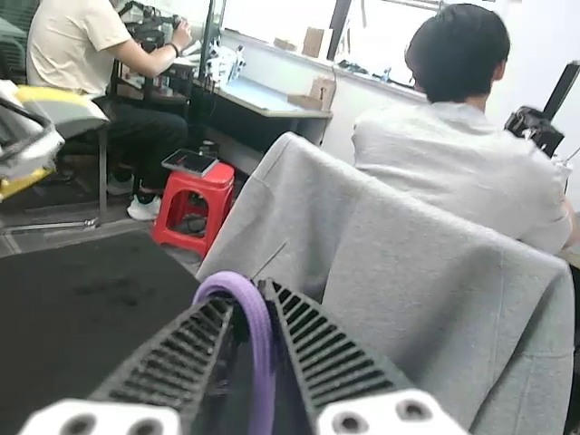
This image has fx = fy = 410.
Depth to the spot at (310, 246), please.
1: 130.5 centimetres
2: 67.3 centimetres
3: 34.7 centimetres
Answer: 2: 67.3 centimetres
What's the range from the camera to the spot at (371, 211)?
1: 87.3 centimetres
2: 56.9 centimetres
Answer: 2: 56.9 centimetres
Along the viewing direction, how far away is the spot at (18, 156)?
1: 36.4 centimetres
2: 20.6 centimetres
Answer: 2: 20.6 centimetres
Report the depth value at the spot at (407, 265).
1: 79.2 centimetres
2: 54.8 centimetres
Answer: 2: 54.8 centimetres
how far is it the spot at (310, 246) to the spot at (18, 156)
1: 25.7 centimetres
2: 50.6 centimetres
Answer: 2: 50.6 centimetres
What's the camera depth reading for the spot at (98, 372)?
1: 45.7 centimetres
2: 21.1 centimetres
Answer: 1: 45.7 centimetres
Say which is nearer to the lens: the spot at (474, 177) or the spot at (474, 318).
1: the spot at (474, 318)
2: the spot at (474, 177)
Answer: 1: the spot at (474, 318)
